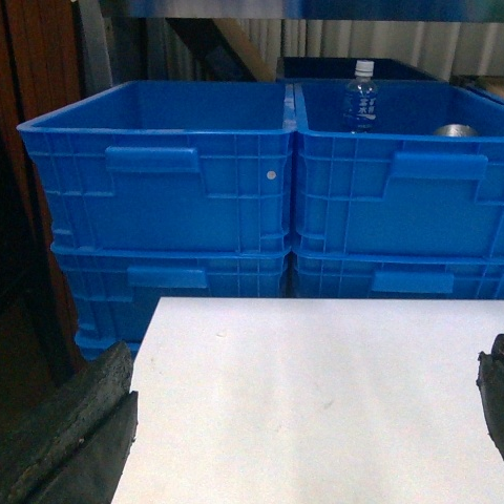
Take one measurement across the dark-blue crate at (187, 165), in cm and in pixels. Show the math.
Real size: about 28.9 cm
Edges: (36, 163), (290, 168)
Size in the image = sqrt((290 - 36)^2 + (168 - 163)^2) = 254 px
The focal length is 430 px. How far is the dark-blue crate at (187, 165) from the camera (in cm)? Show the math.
Depth = focal length * real size / size in the image = 430 * 28.9 / 254 = 48.9 cm
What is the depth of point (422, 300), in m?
0.55
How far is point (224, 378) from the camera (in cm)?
43.3
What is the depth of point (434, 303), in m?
0.55
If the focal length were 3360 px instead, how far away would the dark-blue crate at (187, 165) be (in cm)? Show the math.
Depth = focal length * real size / size in the image = 3360 * 28.9 / 254 = 382.3 cm
